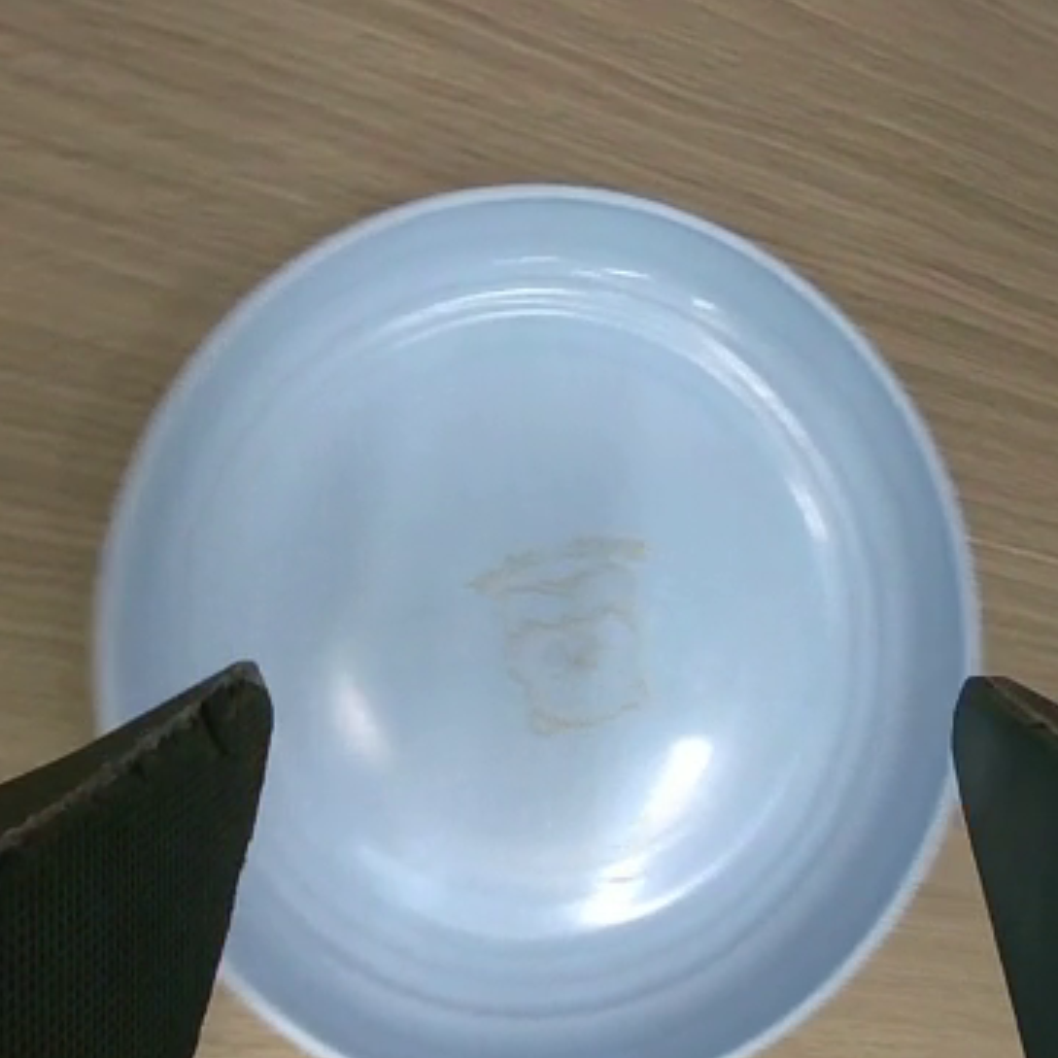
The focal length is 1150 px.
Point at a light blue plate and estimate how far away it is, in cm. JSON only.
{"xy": [569, 520], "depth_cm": 27.3}
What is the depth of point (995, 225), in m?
0.331
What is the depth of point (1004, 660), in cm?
32.0
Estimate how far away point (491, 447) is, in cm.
26.6
